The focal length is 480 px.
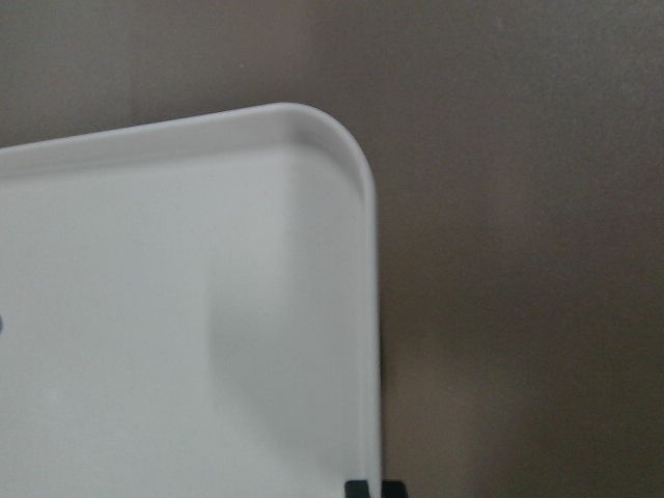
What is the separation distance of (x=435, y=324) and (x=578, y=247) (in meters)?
0.067

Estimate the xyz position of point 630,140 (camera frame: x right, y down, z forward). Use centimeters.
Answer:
(11.7, -4.2, 18.8)

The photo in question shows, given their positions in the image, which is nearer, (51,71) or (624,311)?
(624,311)

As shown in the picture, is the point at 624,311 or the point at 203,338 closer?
the point at 624,311

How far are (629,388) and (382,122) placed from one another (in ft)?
0.498

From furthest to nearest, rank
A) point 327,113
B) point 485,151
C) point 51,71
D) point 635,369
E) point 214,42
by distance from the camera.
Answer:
point 51,71
point 214,42
point 327,113
point 485,151
point 635,369

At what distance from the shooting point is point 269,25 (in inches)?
10.02

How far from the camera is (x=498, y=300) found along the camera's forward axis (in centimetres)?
20.4

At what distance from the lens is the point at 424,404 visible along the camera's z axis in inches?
8.44

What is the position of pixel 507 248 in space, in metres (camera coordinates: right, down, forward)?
(0.074, 0.000, 0.204)

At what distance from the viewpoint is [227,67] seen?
0.264 metres

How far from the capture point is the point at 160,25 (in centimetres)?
28.4

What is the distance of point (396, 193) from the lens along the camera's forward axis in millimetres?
223

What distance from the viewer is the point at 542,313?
0.197 metres

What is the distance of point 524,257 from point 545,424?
0.068 meters

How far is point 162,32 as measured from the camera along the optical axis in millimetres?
283

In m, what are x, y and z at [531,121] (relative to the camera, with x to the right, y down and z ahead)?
(0.084, -0.053, 0.202)

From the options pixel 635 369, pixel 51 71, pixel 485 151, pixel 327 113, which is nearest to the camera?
pixel 635 369

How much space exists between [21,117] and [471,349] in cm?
32.8

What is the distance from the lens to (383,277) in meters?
0.224

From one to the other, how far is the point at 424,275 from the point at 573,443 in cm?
8.9

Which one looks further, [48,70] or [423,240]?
[48,70]
